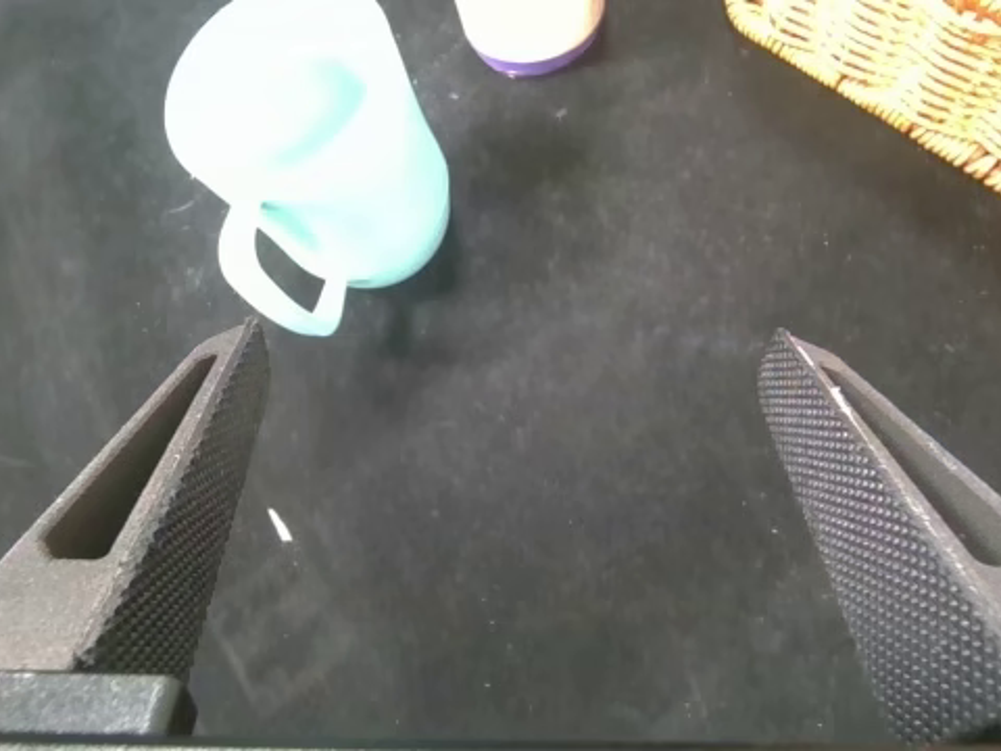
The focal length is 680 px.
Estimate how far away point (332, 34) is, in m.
0.222
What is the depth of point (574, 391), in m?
0.251
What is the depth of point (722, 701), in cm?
21.1
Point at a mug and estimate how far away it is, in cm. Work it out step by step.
Position in the image: (297, 132)
Endpoints: (217, 194), (419, 109)
Size in the image = sqrt((419 - 217)**2 + (194 - 109)**2) = 219 px
Actual size ~ 7.4 cm
Depth = focal length * actual size / size in the image = 680 * 7.4 / 219 = 23.0 cm
